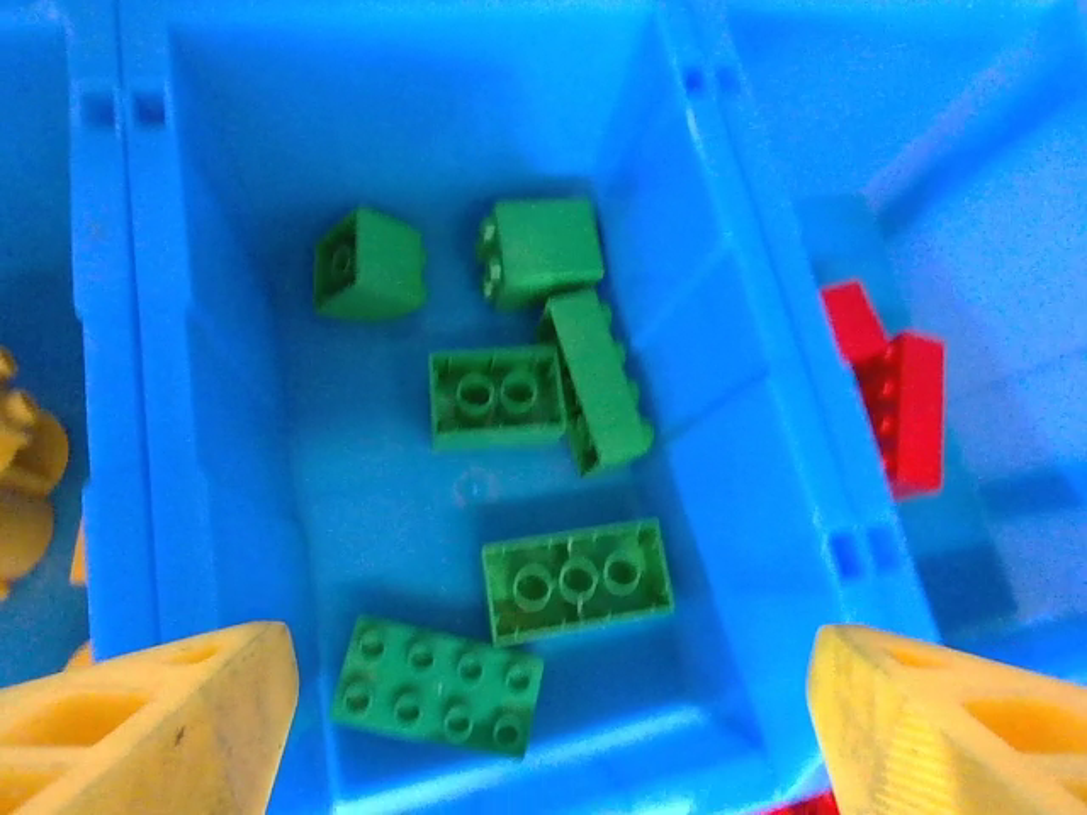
Prompt: If the image is read out row by row starting from the top, is the green lego at (367, 270) reached before the green brick at (413, 683)?
Response: yes

Prompt: If the items were numbered upward starting from the bottom of the picture, which of the green brick at (413, 683) or the green lego at (367, 270) gets the smaller number?
Response: the green brick

Prompt: Is the green lego at (367, 270) lost if only the left half of the frame is kept?
Response: no

